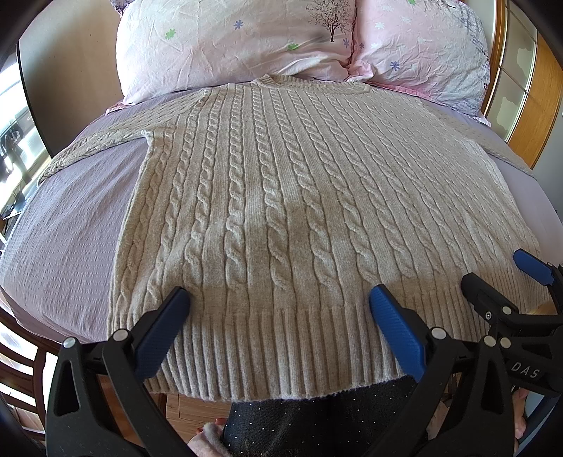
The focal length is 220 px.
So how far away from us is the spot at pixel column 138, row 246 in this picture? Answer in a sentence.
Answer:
The spot at pixel column 138, row 246 lies at roughly 12.5 centimetres from the camera.
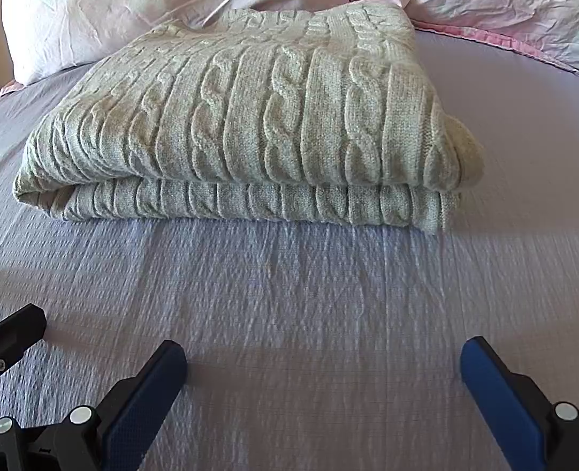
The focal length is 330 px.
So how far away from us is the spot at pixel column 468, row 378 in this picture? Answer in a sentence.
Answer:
The spot at pixel column 468, row 378 lies at roughly 9.4 centimetres from the camera.
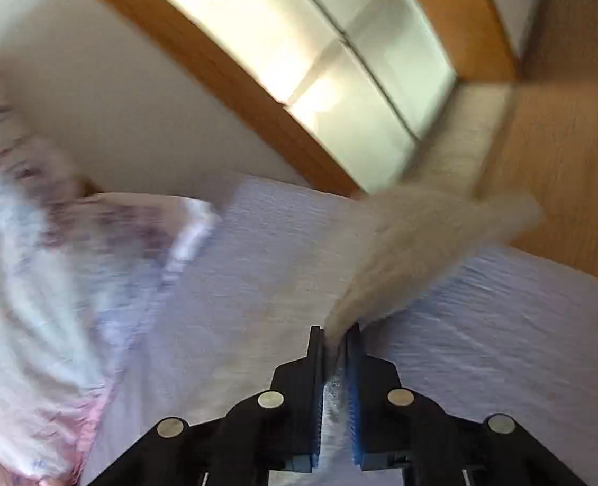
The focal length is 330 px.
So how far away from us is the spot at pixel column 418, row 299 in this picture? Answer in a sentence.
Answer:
The spot at pixel column 418, row 299 lies at roughly 12.9 centimetres from the camera.
